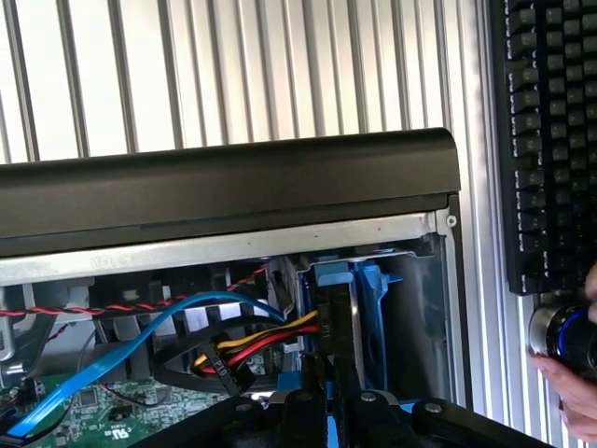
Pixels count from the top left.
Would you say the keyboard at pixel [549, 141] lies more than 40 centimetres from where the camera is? no
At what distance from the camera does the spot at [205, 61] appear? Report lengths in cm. 31.1 centimetres.
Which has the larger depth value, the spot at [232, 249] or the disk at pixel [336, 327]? the disk at pixel [336, 327]
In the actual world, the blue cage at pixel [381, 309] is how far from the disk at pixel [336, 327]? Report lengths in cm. Approximately 3.6 centimetres.
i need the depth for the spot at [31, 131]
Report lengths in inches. 11.8 inches, roughly.
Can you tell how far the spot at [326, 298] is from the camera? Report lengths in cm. Its depth is about 17.5 centimetres.
